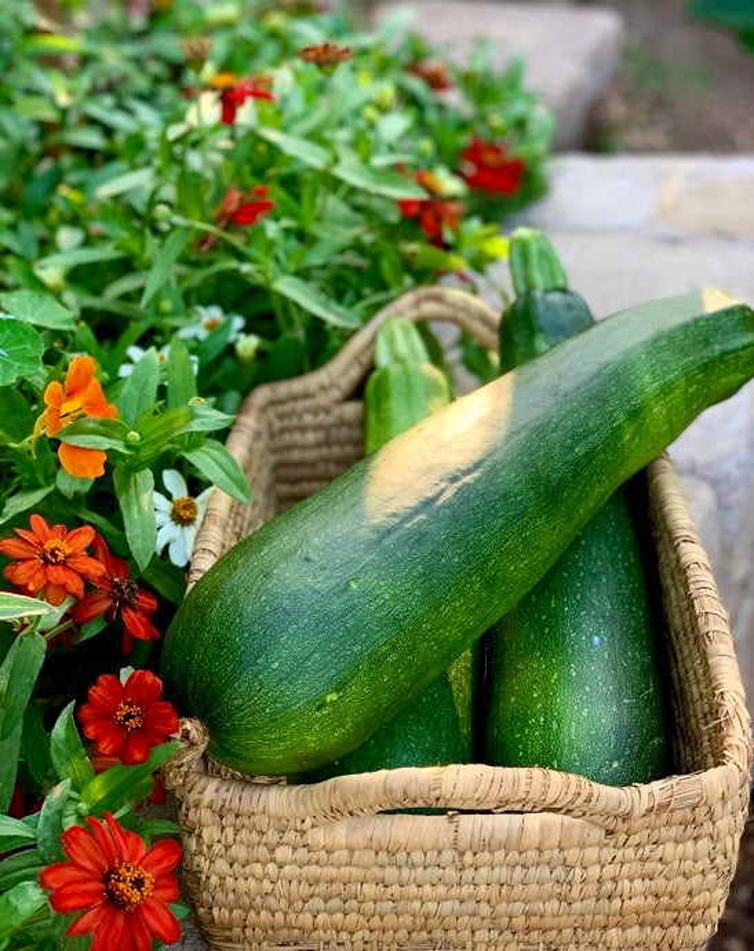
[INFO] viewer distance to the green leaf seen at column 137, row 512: 31.4 inches
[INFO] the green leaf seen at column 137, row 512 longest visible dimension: 2.3 inches
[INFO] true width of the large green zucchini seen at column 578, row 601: 3.2 inches
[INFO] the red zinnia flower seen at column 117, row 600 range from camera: 30.6 inches
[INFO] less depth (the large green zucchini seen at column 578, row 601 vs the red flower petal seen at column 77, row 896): the red flower petal
